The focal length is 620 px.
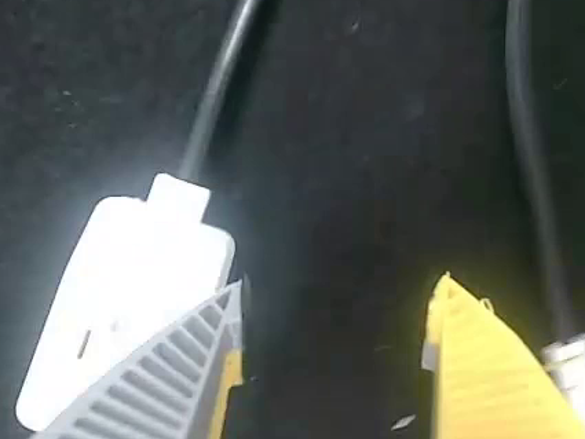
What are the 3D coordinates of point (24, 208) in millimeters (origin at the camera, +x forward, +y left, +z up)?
(141, 59, 2)

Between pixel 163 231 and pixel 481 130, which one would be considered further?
pixel 481 130

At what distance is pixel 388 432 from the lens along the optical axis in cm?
15.8

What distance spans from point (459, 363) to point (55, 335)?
77 millimetres

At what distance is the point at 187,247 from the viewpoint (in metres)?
0.132

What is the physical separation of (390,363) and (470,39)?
82mm

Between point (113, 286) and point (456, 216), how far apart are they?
8.3 centimetres

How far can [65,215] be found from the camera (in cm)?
14.2

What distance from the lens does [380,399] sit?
15.7 centimetres

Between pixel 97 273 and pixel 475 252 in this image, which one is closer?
pixel 97 273

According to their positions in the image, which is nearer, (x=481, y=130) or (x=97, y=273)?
(x=97, y=273)

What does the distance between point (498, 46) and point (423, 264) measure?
5.7cm

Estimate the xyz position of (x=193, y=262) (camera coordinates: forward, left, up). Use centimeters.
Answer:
(13.1, 2.1, -0.9)

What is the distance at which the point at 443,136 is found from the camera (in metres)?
0.152

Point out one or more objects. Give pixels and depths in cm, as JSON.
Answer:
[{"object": "white outlet socket", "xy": [131, 303], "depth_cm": 12.8}]

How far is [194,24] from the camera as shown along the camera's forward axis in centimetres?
14.1

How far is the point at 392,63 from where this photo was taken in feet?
0.487

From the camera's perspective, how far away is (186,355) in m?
0.104
